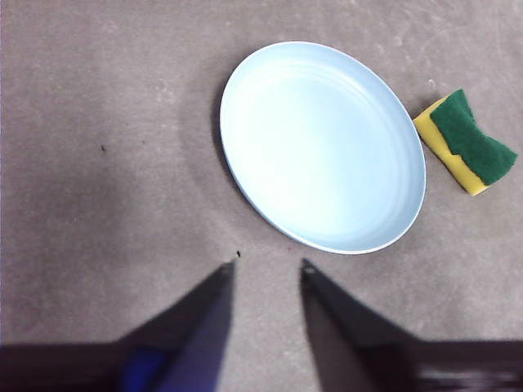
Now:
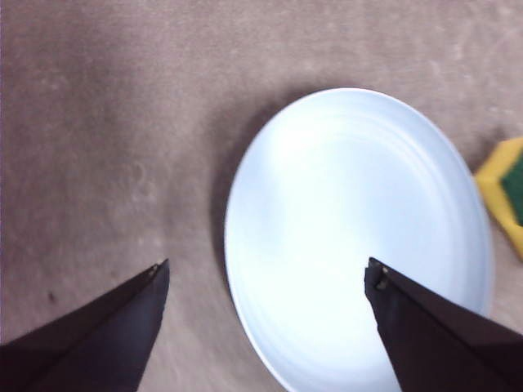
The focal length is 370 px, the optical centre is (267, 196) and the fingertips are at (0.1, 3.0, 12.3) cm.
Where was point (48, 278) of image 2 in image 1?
[101, 137]
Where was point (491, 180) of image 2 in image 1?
[425, 119]
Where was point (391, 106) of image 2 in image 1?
[342, 60]
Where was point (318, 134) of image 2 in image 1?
[288, 75]
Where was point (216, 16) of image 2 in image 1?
[216, 2]
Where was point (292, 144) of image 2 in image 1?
[268, 79]
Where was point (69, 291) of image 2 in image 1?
[115, 147]
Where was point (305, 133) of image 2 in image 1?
[278, 72]
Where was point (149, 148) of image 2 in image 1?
[169, 72]
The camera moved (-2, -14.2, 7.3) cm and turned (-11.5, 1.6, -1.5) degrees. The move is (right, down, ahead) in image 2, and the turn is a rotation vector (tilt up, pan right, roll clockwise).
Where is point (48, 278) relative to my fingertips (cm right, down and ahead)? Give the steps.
Match in image 1: (101, 137)
Lens distortion: small
Corrected for the turn = (101, 137) rotated by (11.5, -1.6, 1.5) degrees = (81, 51)
Disparity in y = 51 - 278 = -227 px
Pixels from centre = 51 - 196 = -145 px
Depth = (focal length * move down - pixels from centre * move ahead) / disparity = (370 * (-14.2) - (-145) * 7.3) / (-227) = (-5254 - (-1058.5)) / (-227) = -4195.5 / (-227) = 18.5 cm
Right of the camera = (x - centre x) * depth / focal length = (48 - 267) * 18.5 / 370 = -10.9 cm
Down from the camera = (y - centre y) * depth / focal length = (278 - 196) * 18.5 / 370 = 4.1 cm
Offset = (right, down, depth) - fingertips = (-10.9, 4.1, 18.5) - (0.1, 3.0, 12.3) = (-11.0, 1.1, 6.2) cm
Would the fingertips close on that exact spot? no
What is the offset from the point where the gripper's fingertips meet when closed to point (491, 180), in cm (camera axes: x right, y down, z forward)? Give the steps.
Match in image 1: (425, 119)
Lens distortion: small
Corrected for the turn = (425, 119) rotated by (11.5, -1.6, 1.5) degrees = (426, 43)
Disparity in y = 43 - 180 = -137 px
Pixels from centre = 43 - 196 = -153 px
Depth = (focal length * move down - pixels from centre * move ahead) / disparity = (370 * (-14.2) - (-153) * 7.3) / (-137) = (-5254 - (-1116.9)) / (-137) = -4137.1 / (-137) = 30.2 cm
Right of the camera: about 18.1 cm
Down from the camera: about -1.3 cm
Offset = (right, down, depth) - fingertips = (18.1, -1.3, 30.2) - (0.1, 3.0, 12.3) = (18.0, -4.3, 17.9) cm
Would the fingertips close on that exact spot? no
